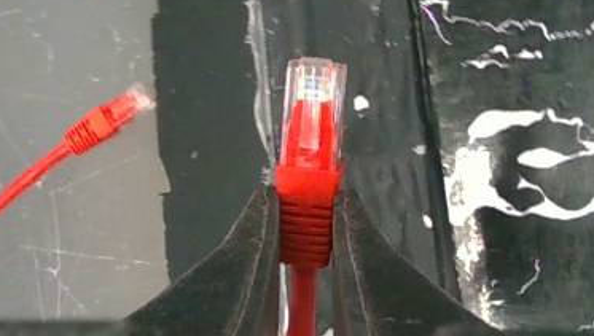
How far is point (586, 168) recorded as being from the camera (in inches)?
9.13

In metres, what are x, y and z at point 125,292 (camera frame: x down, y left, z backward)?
(0.055, 0.076, -0.314)

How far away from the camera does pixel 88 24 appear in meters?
0.33

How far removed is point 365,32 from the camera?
27.2cm

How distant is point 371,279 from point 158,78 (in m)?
0.23

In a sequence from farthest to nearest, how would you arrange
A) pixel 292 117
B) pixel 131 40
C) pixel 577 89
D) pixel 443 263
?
pixel 131 40 → pixel 443 263 → pixel 577 89 → pixel 292 117

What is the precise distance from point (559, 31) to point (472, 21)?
0.103 feet

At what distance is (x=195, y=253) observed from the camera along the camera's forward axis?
0.30 metres

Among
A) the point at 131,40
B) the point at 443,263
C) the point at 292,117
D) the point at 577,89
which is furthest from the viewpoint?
the point at 131,40

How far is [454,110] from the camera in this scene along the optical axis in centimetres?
25.2

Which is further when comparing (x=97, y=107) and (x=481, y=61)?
(x=97, y=107)

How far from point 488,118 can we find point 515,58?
24 millimetres

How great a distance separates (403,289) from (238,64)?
0.701 ft

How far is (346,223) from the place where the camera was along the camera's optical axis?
0.393 feet

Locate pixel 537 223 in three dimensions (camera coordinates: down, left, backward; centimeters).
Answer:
(1.9, -8.3, -23.9)

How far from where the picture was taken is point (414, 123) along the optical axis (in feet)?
0.86

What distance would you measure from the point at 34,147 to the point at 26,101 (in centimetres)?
2.4

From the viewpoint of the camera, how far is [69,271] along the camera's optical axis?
329mm

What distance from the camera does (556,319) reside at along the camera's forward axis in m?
0.24

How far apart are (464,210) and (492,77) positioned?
1.95 inches

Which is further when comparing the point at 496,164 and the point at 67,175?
the point at 67,175

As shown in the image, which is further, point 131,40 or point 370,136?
point 131,40

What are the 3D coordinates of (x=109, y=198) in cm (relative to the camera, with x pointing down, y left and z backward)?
(1.3, 8.6, -32.0)
